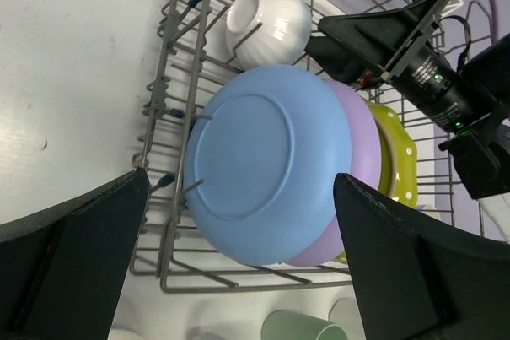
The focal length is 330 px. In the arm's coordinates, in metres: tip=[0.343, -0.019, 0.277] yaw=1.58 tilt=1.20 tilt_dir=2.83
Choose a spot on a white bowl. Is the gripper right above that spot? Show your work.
White bowl: at (279, 42)
Where the gripper would land: (92, 193)
Error right in the picture ≈ 0.158 m
Error up in the picture ≈ 0.178 m
Picture right, in the arm's axes = (cos(yaw), sin(yaw)) = (cos(1.58), sin(1.58)) = (-0.009, 1.000)
Picture up, in the arm's axes = (-sin(yaw), cos(yaw)) = (-1.000, -0.009)
Move = error right × picture right + error up × picture up = 0.158 × (-0.009, 1.000) + 0.178 × (-1.000, -0.009) = (-0.179, 0.156) m
Goal = tip + move = (0.343, -0.019) + (-0.179, 0.156) = (0.164, 0.137) m
Length of the move = √((-0.179)² + 0.156²) = 0.237 m
Lined up (within 0.02 m)? 0.237 ≥ 0.02, so no
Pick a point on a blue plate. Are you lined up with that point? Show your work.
Blue plate: at (273, 148)
Where the gripper would land: (92, 193)
Error right in the picture ≈ 0.082 m
Error up in the picture ≈ 0.033 m
Picture right, in the arm's axes = (cos(yaw), sin(yaw)) = (cos(1.58), sin(1.58)) = (-0.009, 1.000)
Picture up, in the arm's axes = (-sin(yaw), cos(yaw)) = (-1.000, -0.009)
Move = error right × picture right + error up × picture up = 0.082 × (-0.009, 1.000) + 0.033 × (-1.000, -0.009) = (-0.034, 0.082) m
Goal = tip + move = (0.343, -0.019) + (-0.034, 0.082) = (0.309, 0.063) m
Length of the move = √((-0.034)² + 0.082²) = 0.089 m
Lined up (within 0.02 m)? 0.089 ≥ 0.02, so no
